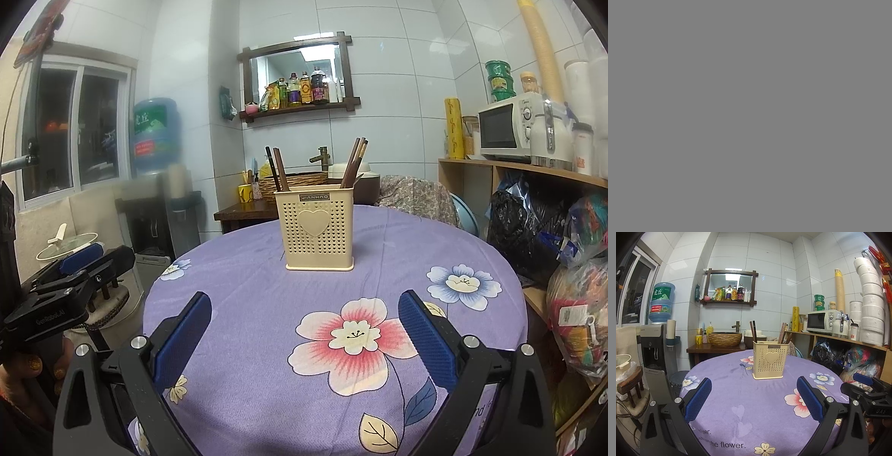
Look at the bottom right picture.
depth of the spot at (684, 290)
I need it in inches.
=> 31.9in
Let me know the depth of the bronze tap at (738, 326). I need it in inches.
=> 52.4in
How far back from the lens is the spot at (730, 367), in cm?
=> 52.9cm
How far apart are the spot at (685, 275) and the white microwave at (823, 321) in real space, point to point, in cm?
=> 157.7cm
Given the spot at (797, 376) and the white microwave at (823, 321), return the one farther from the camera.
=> the white microwave at (823, 321)
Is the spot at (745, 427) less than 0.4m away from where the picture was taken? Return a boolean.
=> true
